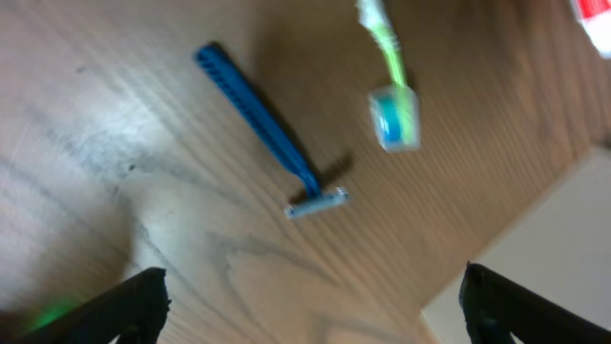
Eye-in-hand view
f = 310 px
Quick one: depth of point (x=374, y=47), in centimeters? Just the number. 17.7
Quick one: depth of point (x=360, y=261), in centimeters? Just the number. 23.8
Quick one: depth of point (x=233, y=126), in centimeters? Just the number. 18.0
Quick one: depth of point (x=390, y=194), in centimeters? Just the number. 21.9
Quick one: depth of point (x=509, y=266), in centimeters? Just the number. 23.2
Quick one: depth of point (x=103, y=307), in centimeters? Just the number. 6.8
